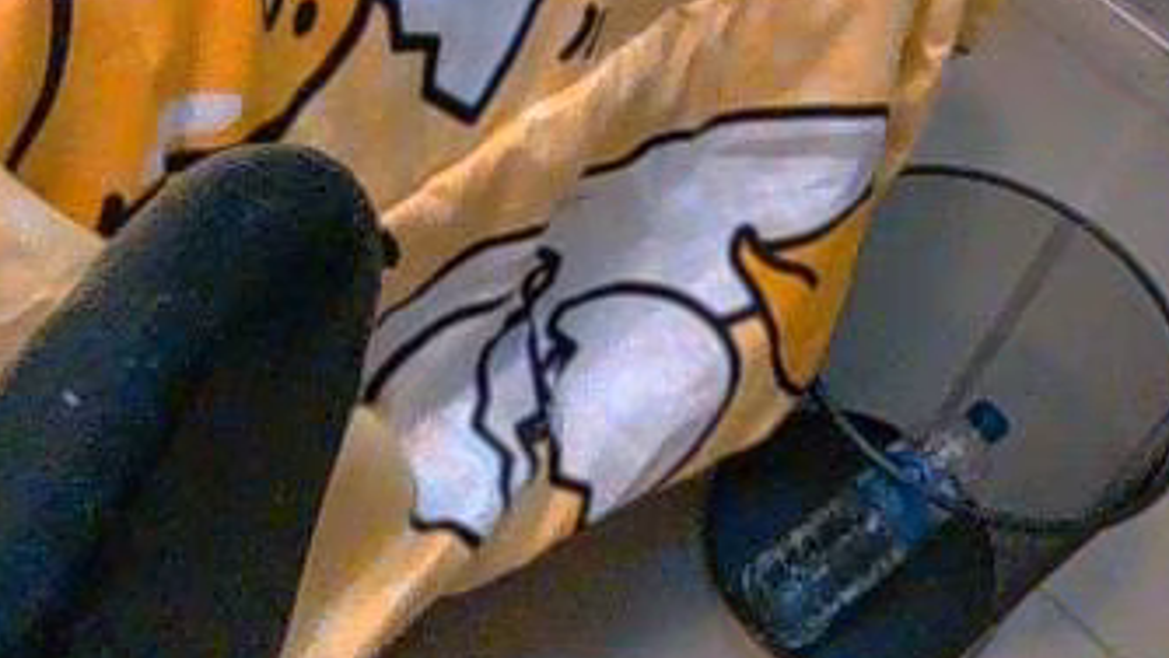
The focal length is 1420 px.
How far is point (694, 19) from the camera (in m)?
0.551
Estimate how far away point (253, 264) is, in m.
0.082
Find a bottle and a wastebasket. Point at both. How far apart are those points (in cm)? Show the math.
Bottle: pixel (845, 547), depth ≈ 88.5 cm
Wastebasket: pixel (1041, 344), depth ≈ 89.4 cm
Gap across the image ≈ 17.6 cm
Depth gap = 89.4 - 88.5 = 0.9 cm
Distance = √(gap across the image² + depth gap²) = √(17.6² + 0.9²) = 17.6 cm
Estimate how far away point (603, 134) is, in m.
0.527
